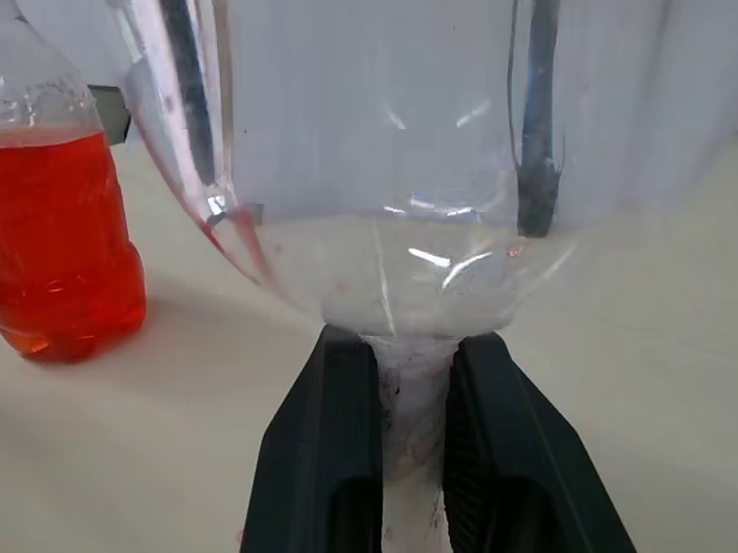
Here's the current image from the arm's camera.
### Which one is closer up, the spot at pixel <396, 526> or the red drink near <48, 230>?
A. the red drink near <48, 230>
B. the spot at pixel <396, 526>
B

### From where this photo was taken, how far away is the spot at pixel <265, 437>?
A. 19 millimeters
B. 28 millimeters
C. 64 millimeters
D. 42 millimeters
C

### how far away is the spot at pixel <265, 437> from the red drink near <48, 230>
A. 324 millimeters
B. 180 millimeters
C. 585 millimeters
B

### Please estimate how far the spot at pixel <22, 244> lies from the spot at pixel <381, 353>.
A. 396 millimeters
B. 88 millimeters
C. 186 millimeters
C

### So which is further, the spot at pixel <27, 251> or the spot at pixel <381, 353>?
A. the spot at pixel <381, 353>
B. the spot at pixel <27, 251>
B

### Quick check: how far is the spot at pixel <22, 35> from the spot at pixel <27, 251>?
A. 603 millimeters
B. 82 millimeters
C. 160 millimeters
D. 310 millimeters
B

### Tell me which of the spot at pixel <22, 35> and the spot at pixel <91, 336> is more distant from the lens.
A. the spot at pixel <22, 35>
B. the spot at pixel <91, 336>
B

